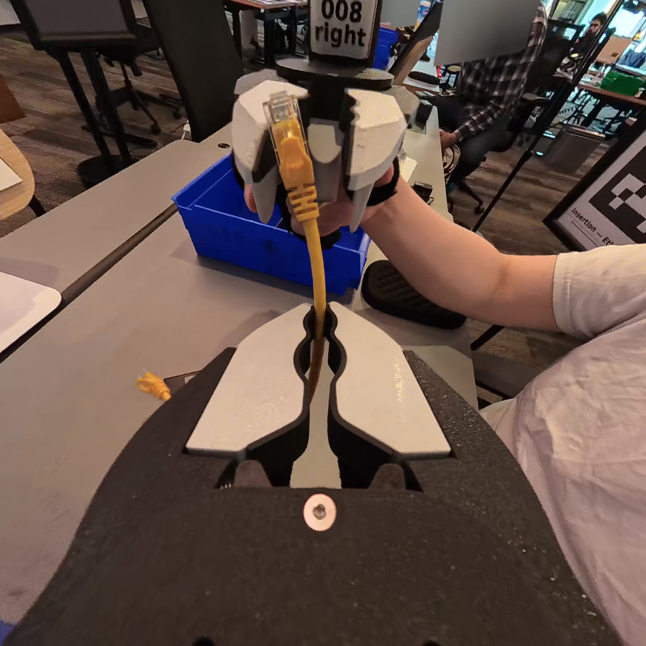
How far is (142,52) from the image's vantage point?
2.011m

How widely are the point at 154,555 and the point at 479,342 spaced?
3.653 feet

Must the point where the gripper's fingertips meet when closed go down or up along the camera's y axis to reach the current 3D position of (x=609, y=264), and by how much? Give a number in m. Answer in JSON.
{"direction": "up", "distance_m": 0.055}

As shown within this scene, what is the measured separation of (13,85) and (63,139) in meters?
1.254

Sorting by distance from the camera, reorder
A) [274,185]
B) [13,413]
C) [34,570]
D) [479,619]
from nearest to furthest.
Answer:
[479,619], [274,185], [34,570], [13,413]

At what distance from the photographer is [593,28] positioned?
3.668 metres

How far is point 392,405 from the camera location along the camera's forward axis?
75 millimetres

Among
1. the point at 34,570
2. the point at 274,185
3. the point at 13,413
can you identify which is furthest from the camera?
the point at 13,413

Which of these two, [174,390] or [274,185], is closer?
[274,185]

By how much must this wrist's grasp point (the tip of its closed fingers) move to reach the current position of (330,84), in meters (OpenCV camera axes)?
(0.005, -0.127, 0.010)

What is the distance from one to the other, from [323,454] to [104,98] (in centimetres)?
105.7

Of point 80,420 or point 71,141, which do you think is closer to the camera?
point 80,420

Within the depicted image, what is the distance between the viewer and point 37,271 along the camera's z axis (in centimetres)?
39.5

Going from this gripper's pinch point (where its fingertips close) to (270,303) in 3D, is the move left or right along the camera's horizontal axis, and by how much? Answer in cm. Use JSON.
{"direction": "left", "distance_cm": 8.2}

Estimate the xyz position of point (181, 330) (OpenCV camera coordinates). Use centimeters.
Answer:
(-19.4, 1.0, 37.2)

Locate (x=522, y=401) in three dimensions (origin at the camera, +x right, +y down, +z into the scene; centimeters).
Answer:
(26.6, 10.5, 36.3)

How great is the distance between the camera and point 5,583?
21.1 centimetres

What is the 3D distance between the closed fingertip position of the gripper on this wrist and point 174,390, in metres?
0.261

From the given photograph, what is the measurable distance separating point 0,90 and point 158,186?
2.703 m

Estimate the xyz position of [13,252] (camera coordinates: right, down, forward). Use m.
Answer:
(-0.466, -0.107, 0.409)

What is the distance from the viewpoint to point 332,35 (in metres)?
0.170

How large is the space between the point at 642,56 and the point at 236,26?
20.854 feet

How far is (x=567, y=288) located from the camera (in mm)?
317

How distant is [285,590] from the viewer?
4.1 centimetres

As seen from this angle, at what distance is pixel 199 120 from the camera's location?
101.1 cm

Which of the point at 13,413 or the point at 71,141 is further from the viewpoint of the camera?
the point at 71,141
